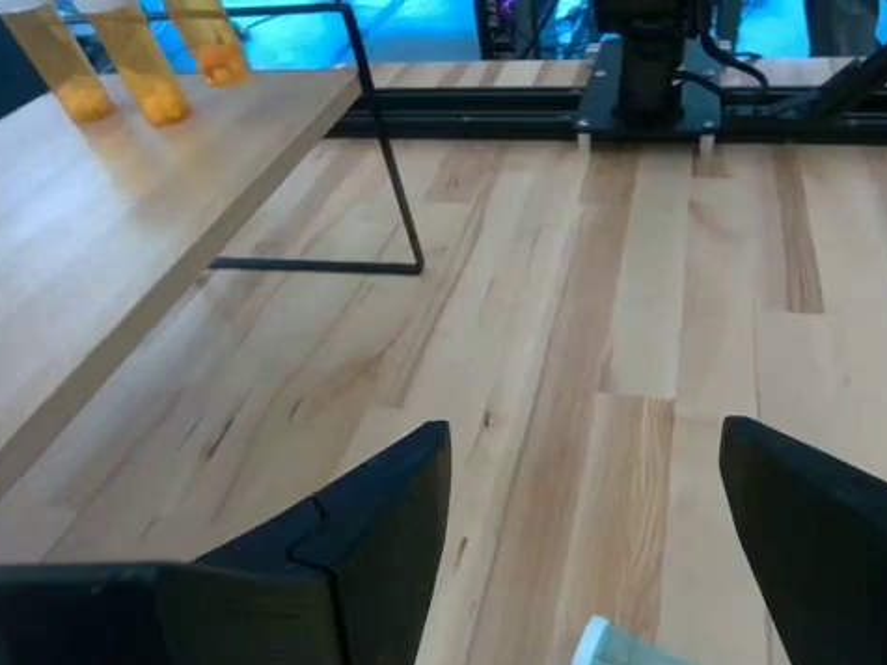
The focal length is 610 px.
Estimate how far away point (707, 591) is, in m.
0.268
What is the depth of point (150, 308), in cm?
21.5
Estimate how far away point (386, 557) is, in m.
0.072
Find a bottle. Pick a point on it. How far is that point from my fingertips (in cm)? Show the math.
Where the fingertips would meet: pixel (585, 446), depth ≈ 11.0 cm
Bottle: pixel (66, 71), depth ≈ 31.4 cm
Ahead = object depth − fingertip depth = 31.4 − 11.0 = 20.4 cm
Right of the fingertips ≈ -25.4 cm
Down from the fingertips ≈ -16.1 cm
Straight-line distance = √(ahead² + right² + down²) = √(20.4² + (-25.4)² + (-16.1)²) = 36.3 cm
